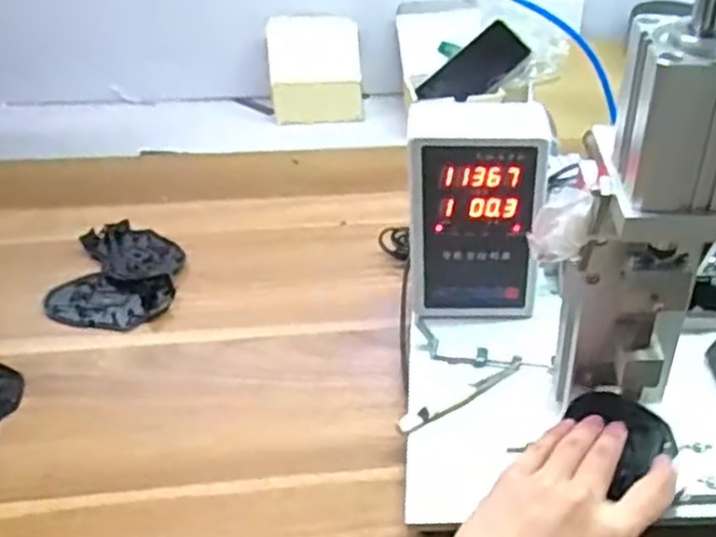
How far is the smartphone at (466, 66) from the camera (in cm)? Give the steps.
Edges: (419, 100), (506, 24)
Real size across the line of sight ≈ 16.3 cm
Size in the image = sqrt((506 - 419)^2 + (100 - 24)^2) = 116 px
Focal length ≈ 750 px
Depth = focal length * real size / size in the image = 750 * 16.3 / 116 = 105.4 cm
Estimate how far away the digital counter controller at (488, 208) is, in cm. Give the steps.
Edges: (479, 103), (479, 317)
Real size across the line of sight ≈ 17.9 cm
Size in the image = 317 - 103 = 214 px
Depth = focal length * real size / size in the image = 750 * 17.9 / 214 = 62.7 cm
